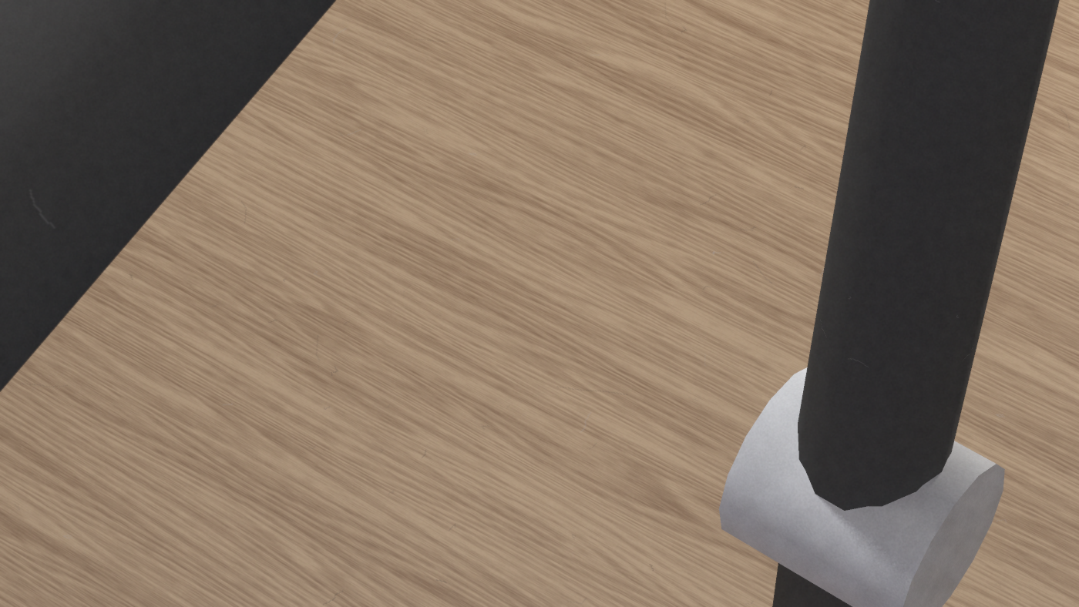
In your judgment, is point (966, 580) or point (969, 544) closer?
point (969, 544)

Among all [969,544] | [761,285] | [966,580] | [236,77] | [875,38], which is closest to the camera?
[236,77]

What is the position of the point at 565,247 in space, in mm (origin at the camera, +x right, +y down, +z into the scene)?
(12, -26, 1106)

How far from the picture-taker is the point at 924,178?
677 millimetres

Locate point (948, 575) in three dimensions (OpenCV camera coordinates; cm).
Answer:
(13.6, 9.0, 80.4)

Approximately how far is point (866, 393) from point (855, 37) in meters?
0.500

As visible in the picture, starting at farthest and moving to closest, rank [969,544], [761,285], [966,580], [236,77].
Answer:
[761,285] → [966,580] → [969,544] → [236,77]

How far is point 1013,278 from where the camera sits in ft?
3.594

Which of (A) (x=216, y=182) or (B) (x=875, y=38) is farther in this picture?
(A) (x=216, y=182)

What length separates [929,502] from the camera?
769 mm

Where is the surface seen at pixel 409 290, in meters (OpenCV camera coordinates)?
(-0.058, -0.006, 1.087)

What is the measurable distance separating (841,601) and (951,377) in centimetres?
10.8

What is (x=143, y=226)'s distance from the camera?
1.113 meters

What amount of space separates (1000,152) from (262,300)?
482 mm

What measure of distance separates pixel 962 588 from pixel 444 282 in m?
0.273

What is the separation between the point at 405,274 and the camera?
43.06 inches

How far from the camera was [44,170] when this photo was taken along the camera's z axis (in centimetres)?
33.2

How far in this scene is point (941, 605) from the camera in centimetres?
81.6

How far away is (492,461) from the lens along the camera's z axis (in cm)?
101.9

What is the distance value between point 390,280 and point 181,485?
145 millimetres

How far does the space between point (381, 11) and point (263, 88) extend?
80 millimetres

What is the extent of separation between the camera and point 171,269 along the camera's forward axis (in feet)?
3.591
